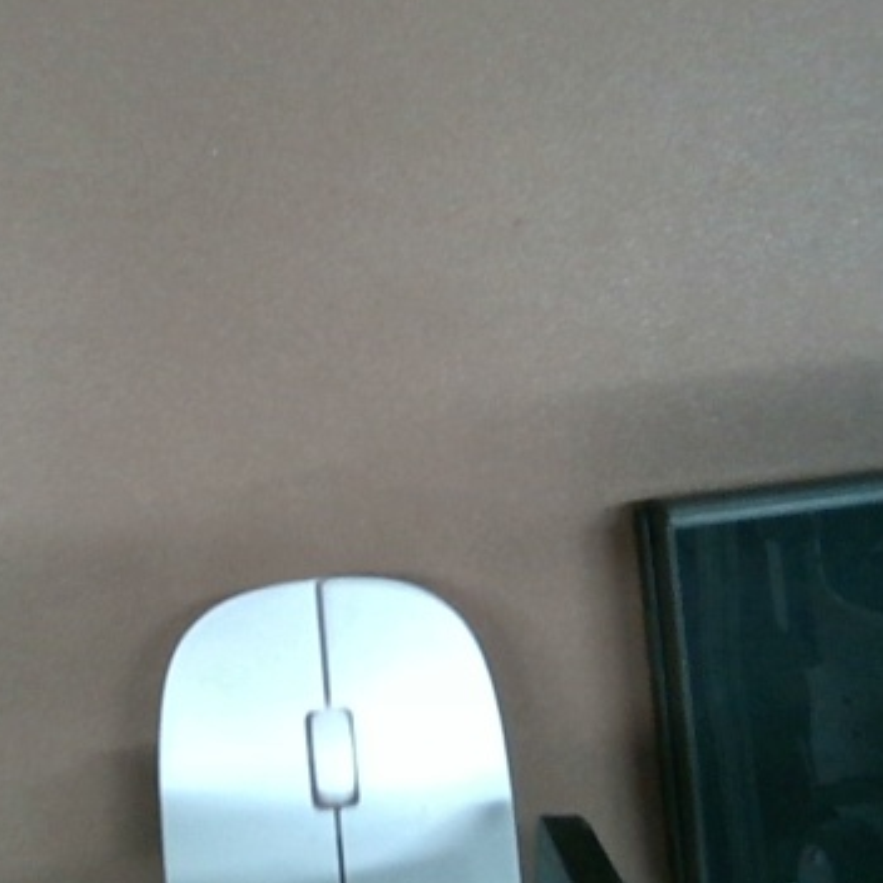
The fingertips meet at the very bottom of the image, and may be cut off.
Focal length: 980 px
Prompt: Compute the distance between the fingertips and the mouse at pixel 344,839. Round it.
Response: About 2 cm.

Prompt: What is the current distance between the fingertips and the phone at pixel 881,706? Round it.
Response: I'd put it at 11 cm.

